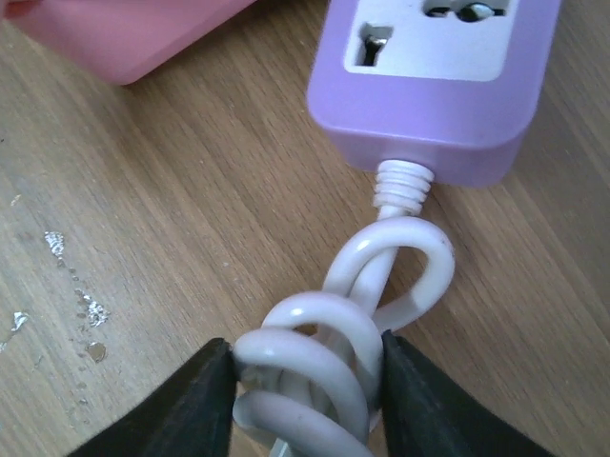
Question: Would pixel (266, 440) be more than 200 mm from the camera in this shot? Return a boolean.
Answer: False

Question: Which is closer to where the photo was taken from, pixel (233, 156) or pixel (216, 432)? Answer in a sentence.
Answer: Pixel (216, 432) is closer to the camera.

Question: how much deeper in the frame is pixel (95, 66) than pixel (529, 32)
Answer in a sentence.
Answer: Pixel (95, 66) is farther by 29 mm.

